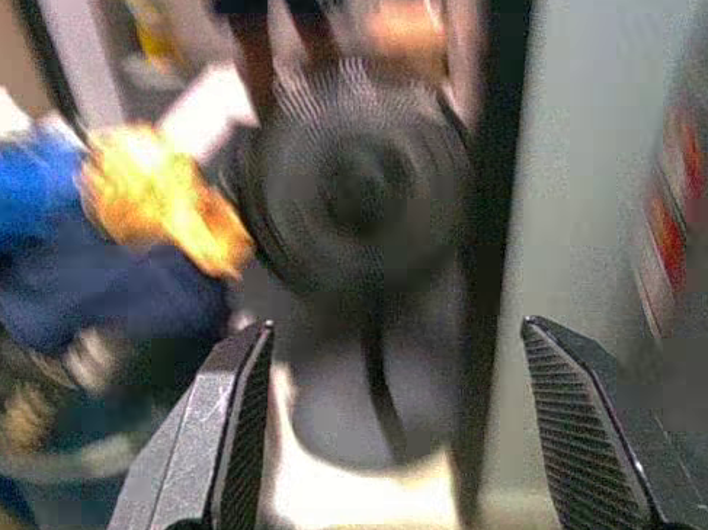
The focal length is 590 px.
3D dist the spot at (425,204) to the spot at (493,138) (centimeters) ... 23.0
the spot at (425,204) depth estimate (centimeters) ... 79.8
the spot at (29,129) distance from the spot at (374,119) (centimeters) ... 41.7
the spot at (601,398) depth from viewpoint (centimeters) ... 8.5
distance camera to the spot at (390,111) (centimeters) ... 79.0
